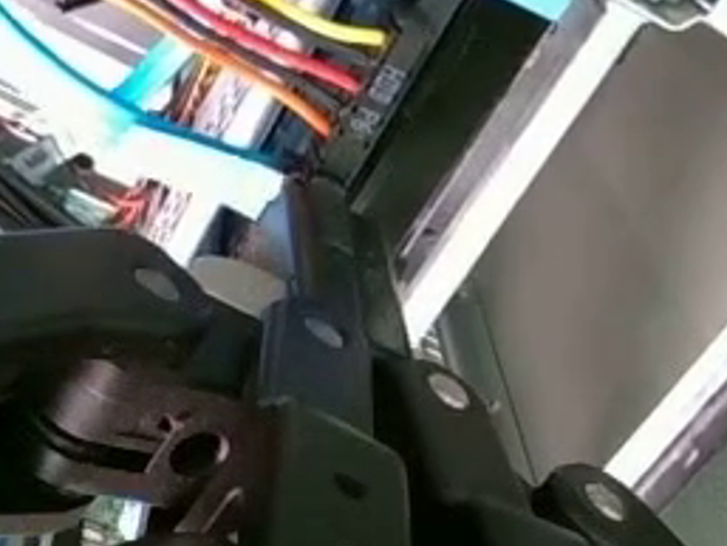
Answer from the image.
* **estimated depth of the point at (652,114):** 11 in
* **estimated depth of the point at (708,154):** 9 in
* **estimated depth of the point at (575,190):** 12 in
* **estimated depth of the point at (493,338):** 12 in
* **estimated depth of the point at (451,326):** 13 in
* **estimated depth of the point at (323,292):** 5 in
